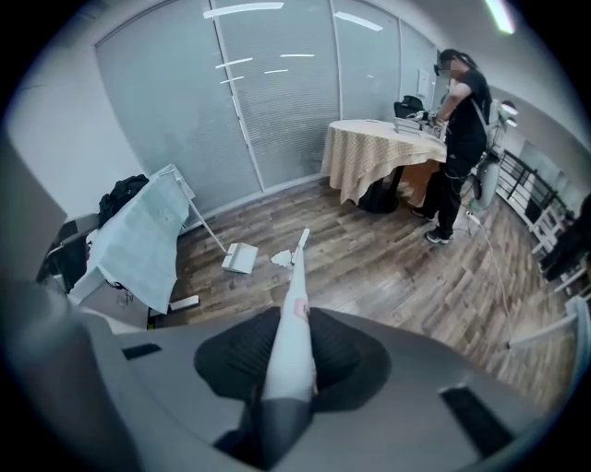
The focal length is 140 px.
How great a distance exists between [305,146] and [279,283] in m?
1.46

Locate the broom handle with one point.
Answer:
(293,333)

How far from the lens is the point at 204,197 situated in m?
1.39

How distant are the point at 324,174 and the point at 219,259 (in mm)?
1239

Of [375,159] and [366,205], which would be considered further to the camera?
[366,205]

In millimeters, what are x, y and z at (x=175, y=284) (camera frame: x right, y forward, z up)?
(-1091, 993, -432)

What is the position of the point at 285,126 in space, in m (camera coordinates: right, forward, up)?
(-0.110, 1.201, 1.122)

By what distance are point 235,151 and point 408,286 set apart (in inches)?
73.34

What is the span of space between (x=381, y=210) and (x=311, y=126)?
3.800 feet

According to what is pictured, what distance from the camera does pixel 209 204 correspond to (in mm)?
1463

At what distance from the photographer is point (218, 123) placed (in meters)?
0.96

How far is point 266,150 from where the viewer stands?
131.2cm

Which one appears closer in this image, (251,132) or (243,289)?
(243,289)

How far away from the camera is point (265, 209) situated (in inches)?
58.32

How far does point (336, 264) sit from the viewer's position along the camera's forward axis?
96.3 cm

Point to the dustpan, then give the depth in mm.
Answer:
(242, 259), 1047 mm

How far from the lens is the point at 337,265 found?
957 mm

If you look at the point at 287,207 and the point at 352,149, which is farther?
the point at 287,207

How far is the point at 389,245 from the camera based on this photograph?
39.14 inches
